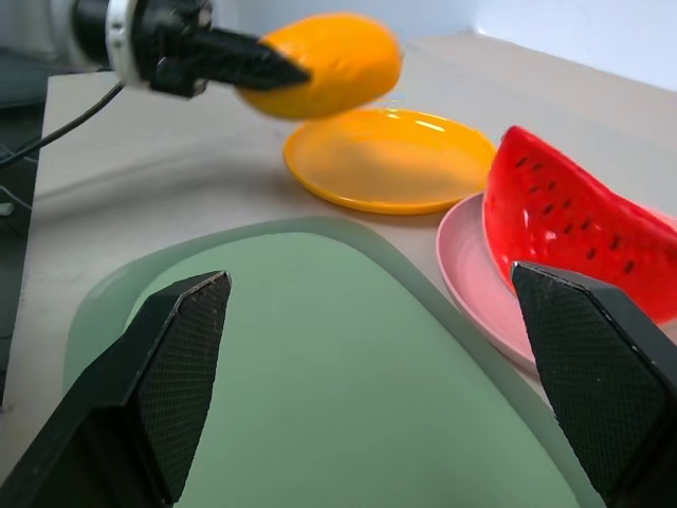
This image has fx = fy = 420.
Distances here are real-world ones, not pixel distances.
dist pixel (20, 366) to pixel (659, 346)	0.284 meters
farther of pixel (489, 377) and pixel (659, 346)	pixel (489, 377)
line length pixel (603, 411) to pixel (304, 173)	0.344 meters
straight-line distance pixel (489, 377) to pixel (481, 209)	0.154 meters
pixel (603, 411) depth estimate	0.068 meters
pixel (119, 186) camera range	0.378 meters
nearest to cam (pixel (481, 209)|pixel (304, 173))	pixel (481, 209)
